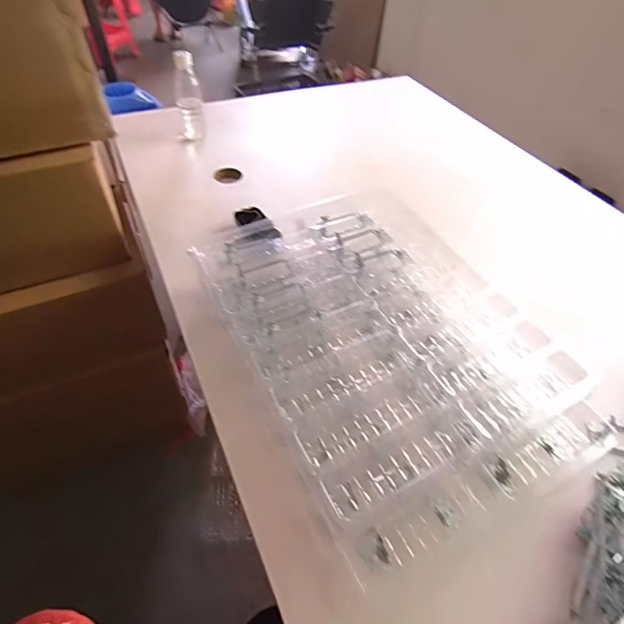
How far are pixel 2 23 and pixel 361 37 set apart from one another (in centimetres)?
206.9

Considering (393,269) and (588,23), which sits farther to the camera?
(588,23)

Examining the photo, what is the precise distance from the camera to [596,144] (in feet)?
4.834

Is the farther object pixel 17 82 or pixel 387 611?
pixel 17 82

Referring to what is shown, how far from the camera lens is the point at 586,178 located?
151.6 centimetres

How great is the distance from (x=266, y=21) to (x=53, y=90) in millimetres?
1602

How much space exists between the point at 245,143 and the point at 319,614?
878mm

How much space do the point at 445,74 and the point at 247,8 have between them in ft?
3.864

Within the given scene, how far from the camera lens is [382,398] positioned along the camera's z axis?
1.475 feet

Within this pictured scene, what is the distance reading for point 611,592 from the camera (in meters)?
0.379

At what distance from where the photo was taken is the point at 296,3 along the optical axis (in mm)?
1997

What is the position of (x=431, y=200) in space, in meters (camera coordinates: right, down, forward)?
(0.282, -0.263, 0.954)

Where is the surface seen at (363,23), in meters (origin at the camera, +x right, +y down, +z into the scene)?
(0.287, -1.601, 2.250)

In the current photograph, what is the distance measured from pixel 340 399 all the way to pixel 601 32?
1.814 m

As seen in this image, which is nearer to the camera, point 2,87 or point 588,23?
point 2,87

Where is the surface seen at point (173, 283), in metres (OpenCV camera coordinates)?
(-0.210, -0.043, 0.613)

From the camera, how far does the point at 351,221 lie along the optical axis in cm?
62.9

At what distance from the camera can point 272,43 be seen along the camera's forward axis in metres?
2.314

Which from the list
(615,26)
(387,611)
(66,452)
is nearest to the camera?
(387,611)

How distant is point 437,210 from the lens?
940mm

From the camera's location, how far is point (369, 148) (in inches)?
41.60

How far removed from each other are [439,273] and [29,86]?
3.151 feet

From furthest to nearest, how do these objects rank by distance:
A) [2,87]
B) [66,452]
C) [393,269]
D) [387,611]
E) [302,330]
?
[66,452] > [2,87] > [393,269] > [302,330] > [387,611]
